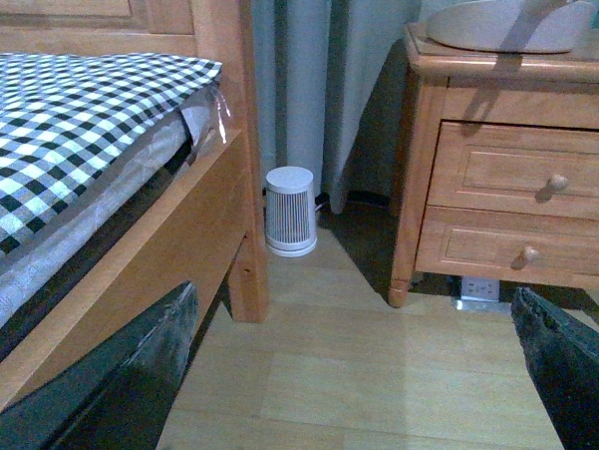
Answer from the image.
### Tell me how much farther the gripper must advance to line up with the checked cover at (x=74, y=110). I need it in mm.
That'd be 223 mm.

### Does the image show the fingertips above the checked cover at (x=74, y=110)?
No.

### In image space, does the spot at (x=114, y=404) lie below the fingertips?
Yes.

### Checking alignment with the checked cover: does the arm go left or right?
left

